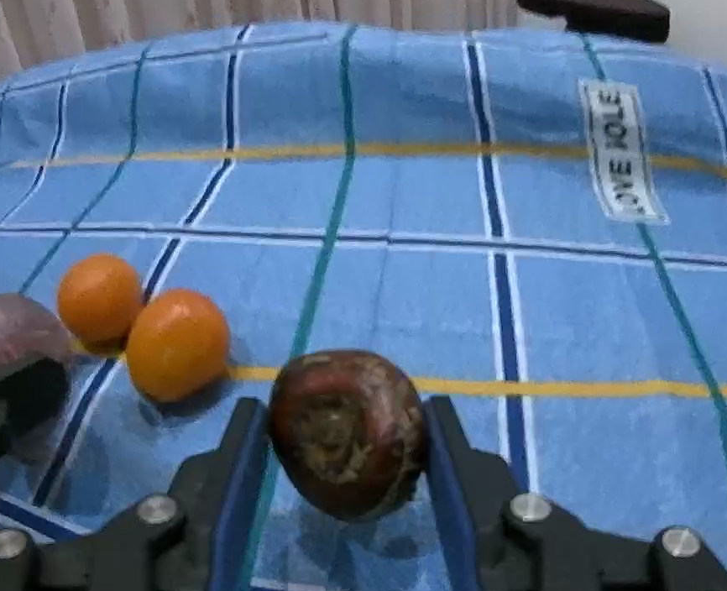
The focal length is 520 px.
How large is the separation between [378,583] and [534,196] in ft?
0.656

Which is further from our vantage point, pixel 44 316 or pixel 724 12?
pixel 724 12

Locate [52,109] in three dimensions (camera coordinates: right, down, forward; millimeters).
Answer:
(-247, -148, 336)

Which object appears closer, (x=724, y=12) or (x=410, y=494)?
(x=410, y=494)

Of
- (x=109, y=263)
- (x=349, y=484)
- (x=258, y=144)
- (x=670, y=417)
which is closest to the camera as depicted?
(x=349, y=484)

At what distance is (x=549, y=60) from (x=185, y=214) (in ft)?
0.741

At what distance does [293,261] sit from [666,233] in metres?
0.184

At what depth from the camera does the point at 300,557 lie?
13.0 cm

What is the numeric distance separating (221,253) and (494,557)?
194mm

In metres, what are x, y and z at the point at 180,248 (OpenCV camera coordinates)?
(-0.089, -0.023, 0.240)

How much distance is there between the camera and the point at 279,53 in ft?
0.972

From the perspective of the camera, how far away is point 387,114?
28.4 cm

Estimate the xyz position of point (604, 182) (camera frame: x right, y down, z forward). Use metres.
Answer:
(0.134, -0.061, 0.258)

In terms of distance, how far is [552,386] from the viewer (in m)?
0.166

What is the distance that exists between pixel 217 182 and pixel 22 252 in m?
0.126

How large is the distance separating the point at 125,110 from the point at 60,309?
0.201m

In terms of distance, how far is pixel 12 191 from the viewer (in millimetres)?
310

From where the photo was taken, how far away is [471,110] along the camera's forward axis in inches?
10.72

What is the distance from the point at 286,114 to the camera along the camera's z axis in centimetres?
29.8

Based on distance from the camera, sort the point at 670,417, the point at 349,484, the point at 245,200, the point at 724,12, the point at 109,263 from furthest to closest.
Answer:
1. the point at 724,12
2. the point at 245,200
3. the point at 109,263
4. the point at 670,417
5. the point at 349,484

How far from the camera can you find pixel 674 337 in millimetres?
175

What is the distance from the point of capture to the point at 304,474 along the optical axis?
0.109 meters

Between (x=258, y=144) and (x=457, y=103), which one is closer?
(x=457, y=103)
